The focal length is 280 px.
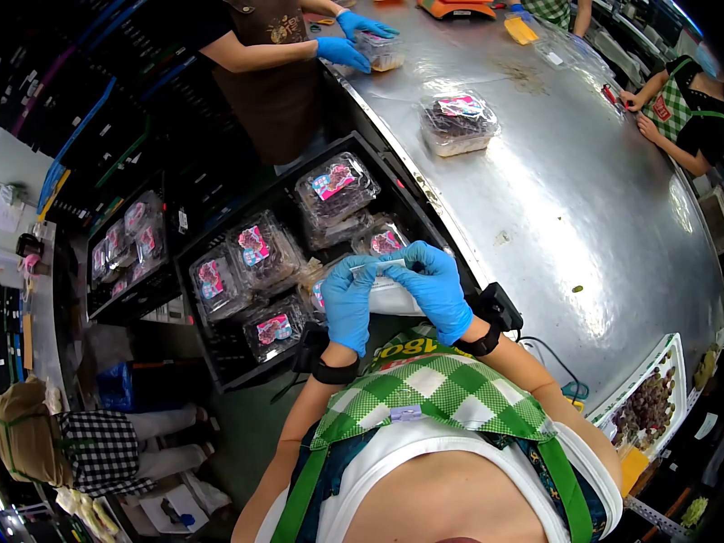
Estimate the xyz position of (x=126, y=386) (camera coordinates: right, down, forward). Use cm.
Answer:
(-105.4, 51.1, 84.2)

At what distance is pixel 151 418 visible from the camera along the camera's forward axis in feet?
3.16

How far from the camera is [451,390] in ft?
0.74

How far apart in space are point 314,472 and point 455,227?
0.49 meters

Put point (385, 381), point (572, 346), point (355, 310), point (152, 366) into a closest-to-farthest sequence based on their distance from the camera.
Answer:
point (385, 381) → point (355, 310) → point (572, 346) → point (152, 366)

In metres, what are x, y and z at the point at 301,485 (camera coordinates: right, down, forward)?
(-0.047, 0.173, 0.173)

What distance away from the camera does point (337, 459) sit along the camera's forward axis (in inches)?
7.61

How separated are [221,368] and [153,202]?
2.132ft

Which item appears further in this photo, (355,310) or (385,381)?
(355,310)

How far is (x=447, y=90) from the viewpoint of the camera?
2.124 feet

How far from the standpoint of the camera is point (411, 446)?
7.48 inches

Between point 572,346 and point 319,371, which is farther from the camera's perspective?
point 572,346

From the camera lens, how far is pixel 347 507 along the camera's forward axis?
0.15 m

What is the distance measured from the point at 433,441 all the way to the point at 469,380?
0.221 feet

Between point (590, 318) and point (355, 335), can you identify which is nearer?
point (355, 335)

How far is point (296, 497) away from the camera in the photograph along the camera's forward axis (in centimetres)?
16.4

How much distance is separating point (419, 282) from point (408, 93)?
0.64m

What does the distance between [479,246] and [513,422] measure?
0.42 metres

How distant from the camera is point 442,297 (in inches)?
11.66

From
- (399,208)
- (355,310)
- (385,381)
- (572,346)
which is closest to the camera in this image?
(385,381)

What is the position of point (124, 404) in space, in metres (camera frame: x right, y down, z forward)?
(-1.092, 0.609, 0.824)

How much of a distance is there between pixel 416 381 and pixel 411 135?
1.900ft

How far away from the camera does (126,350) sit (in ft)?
3.99
